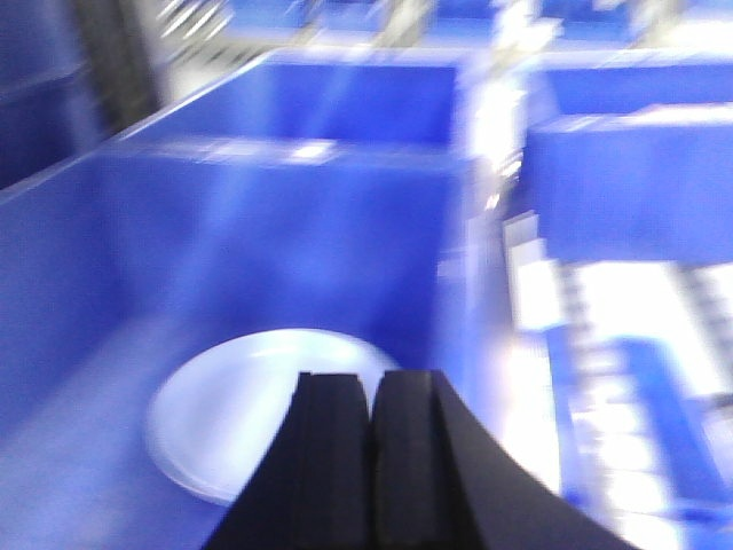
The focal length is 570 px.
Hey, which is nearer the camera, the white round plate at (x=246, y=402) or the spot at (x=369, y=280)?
The white round plate at (x=246, y=402) is the nearer one.
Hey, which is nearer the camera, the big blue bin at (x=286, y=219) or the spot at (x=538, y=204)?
The big blue bin at (x=286, y=219) is the nearer one.
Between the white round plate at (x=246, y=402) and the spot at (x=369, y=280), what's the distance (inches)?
Roughly 6.3 in in a straight line.
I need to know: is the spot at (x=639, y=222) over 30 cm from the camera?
yes
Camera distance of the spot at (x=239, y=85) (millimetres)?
Maybe 813 mm.
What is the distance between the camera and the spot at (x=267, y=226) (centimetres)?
Around 52.9 cm.
